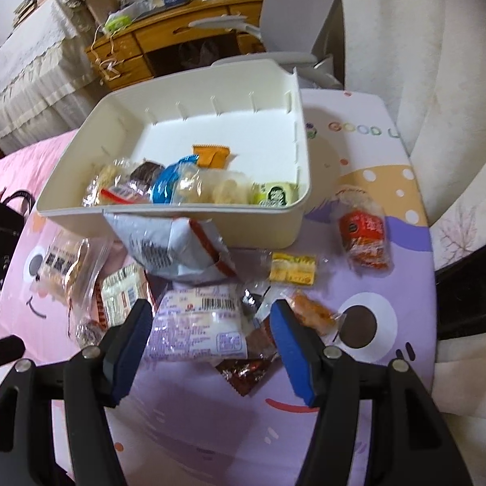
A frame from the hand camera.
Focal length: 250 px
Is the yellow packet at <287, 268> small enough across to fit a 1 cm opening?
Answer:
no
